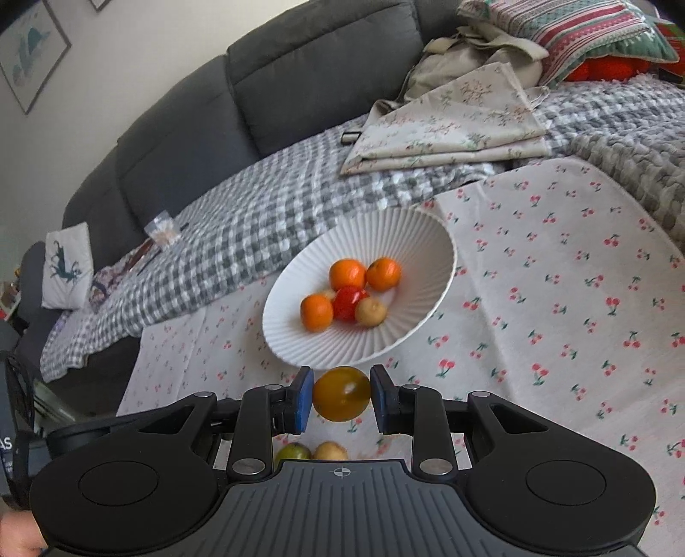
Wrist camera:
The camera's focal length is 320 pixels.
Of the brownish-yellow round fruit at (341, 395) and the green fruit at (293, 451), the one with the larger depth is the green fruit.
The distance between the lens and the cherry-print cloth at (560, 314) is 21.9 cm.
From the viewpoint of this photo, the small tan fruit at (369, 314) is 28.5 cm away.
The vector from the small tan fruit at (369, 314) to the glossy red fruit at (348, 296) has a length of 3.5 cm.
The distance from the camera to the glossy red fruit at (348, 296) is 31.0 cm.
